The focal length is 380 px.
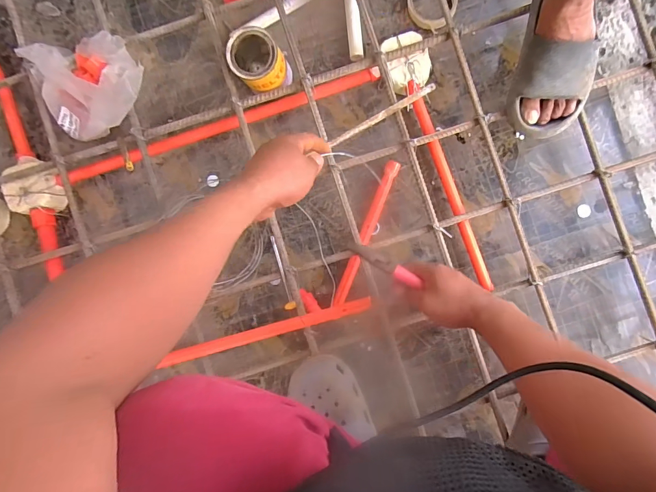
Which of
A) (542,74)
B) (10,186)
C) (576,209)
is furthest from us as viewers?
(10,186)

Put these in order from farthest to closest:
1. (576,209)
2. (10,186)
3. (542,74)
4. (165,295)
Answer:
(10,186) → (576,209) → (542,74) → (165,295)

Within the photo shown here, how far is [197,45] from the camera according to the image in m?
0.764

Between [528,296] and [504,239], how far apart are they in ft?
0.383

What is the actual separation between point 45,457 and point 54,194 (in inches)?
27.26

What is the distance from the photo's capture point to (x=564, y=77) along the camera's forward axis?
0.562m

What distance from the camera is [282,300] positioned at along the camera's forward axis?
72.4 cm

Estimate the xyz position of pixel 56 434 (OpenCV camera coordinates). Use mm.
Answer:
(-145, 103, 221)

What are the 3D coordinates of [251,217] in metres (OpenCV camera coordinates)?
(-0.076, -0.029, 0.408)

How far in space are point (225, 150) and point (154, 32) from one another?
24.3cm

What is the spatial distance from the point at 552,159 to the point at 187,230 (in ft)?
2.141

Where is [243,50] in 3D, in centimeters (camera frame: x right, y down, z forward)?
(-14.6, -35.7, 71.4)

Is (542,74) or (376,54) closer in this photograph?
(542,74)

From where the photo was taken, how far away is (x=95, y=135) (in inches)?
28.98

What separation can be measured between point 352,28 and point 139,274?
610 millimetres

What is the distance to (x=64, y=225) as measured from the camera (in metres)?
0.790

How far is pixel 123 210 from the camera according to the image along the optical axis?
79.3cm

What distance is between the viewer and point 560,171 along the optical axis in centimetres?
66.5

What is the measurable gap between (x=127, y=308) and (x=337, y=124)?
0.542 meters

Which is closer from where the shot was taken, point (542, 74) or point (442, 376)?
point (542, 74)

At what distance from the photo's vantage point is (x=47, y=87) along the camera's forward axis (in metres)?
0.718

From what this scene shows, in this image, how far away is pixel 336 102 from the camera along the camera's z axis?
0.731 m

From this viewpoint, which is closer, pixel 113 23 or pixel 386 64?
pixel 386 64
